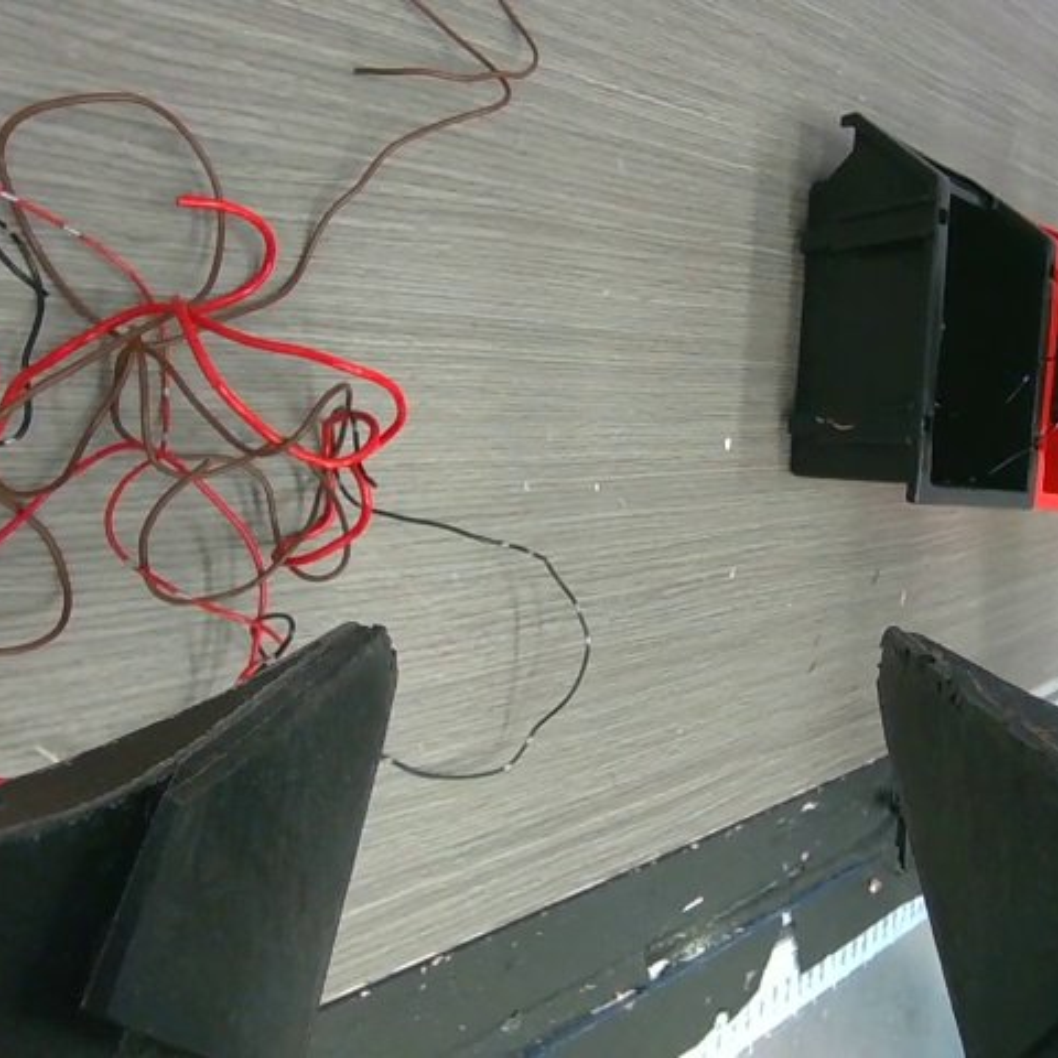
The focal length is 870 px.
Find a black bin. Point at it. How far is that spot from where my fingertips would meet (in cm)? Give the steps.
Where the fingertips would meet: pixel (633, 640), depth ≈ 14.9 cm
Black bin: pixel (926, 298), depth ≈ 37.2 cm
Forward = object depth − fingertip depth = 37.2 − 14.9 = 22.3 cm
Right of the fingertips ≈ 12.2 cm
Down from the fingertips ≈ -12.0 cm
Distance = √(forward² + right² + down²) = √(22.3² + 12.2² + (-12.0)²) = 28.1 cm
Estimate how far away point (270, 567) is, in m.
0.245
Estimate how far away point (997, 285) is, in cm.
46.4
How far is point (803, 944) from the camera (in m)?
0.483
